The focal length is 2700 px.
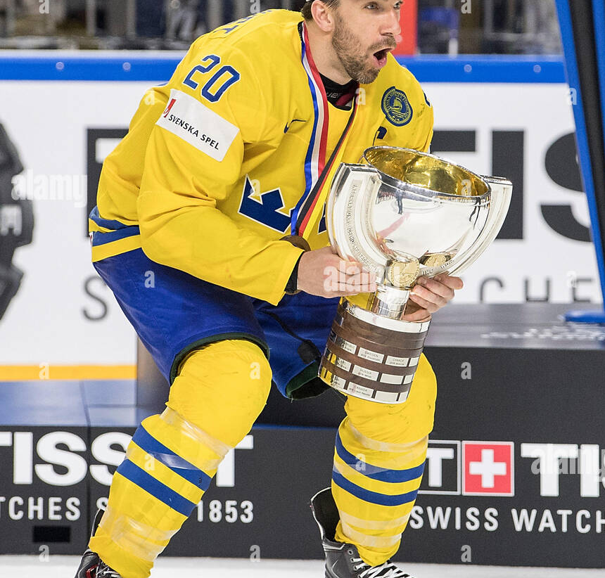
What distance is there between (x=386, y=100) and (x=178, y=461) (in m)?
0.91

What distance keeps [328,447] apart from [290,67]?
1.50 meters

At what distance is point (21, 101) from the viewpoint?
9.54 metres

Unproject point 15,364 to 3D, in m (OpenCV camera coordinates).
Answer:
(-1.02, 0.27, 9.60)

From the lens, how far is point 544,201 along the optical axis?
928 cm

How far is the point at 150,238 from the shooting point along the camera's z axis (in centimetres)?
432

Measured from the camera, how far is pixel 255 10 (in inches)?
422

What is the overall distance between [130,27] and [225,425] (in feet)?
23.7

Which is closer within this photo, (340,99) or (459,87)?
(340,99)

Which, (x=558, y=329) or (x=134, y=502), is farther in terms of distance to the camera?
(x=558, y=329)

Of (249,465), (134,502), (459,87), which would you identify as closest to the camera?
(134,502)

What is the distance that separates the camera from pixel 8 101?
9.54m

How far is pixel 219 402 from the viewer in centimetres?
421

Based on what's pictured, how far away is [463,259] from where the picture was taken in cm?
436

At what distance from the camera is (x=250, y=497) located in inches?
231

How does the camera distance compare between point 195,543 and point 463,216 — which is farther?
point 195,543

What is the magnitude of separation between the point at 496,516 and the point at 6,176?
4.16 metres

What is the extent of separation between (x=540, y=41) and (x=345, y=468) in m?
6.49

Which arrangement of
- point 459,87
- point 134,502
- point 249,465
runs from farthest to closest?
point 459,87, point 249,465, point 134,502

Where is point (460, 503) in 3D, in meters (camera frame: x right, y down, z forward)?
(0.34, 0.46, 5.77)

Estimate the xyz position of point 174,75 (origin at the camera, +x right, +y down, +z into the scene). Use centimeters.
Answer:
(-21, -35, 450)

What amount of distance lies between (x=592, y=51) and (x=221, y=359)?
8.22ft

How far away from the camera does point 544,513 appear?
573 centimetres
